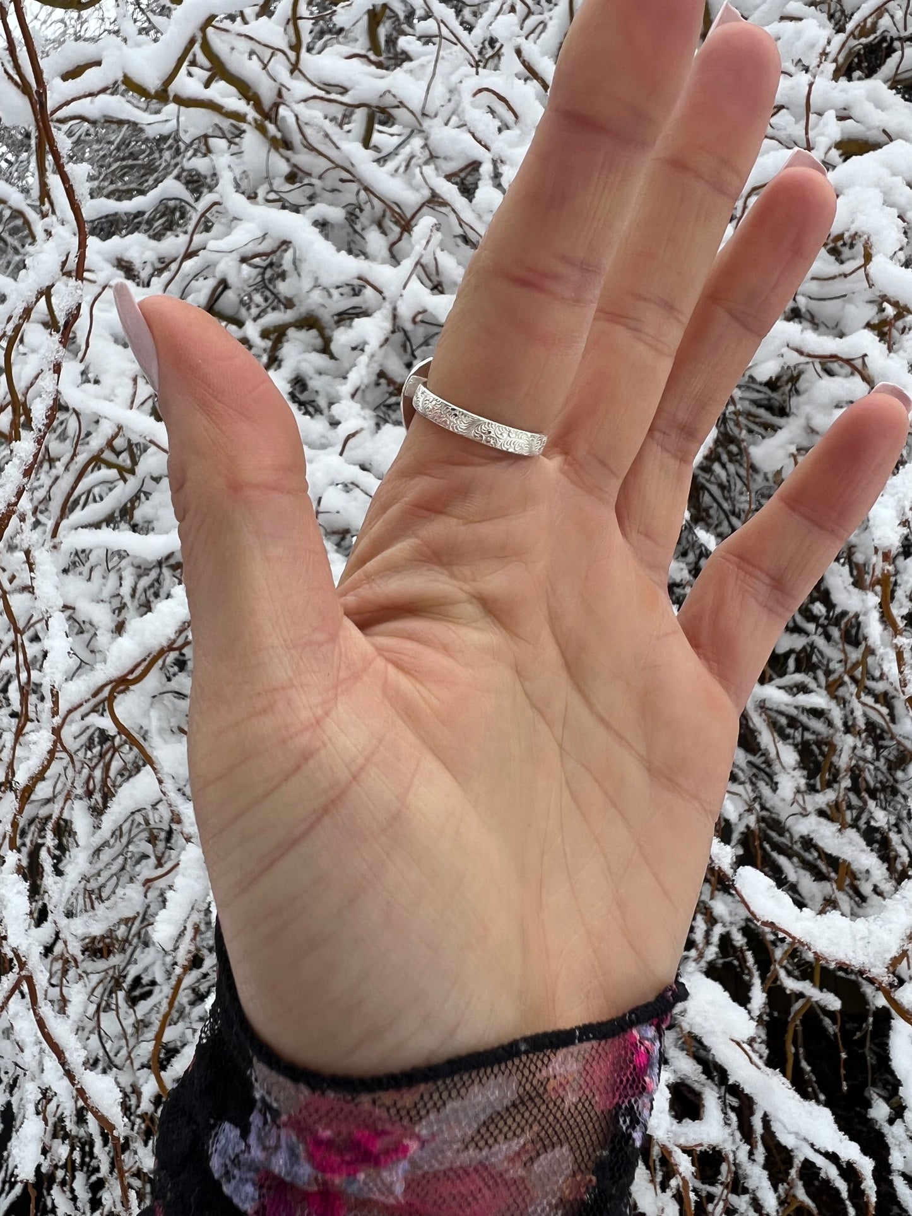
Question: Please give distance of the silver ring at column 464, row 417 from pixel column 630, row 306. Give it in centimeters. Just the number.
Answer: 4.0

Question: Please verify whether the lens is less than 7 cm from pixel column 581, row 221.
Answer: Nope.

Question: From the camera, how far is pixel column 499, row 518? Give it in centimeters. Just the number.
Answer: 16.8

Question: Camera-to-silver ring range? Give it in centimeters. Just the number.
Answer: 16.2

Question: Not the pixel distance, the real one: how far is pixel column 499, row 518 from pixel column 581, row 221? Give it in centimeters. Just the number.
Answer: 4.1

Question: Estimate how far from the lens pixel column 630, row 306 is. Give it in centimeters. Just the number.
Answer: 18.4

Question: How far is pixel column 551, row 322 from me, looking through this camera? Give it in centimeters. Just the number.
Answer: 15.9

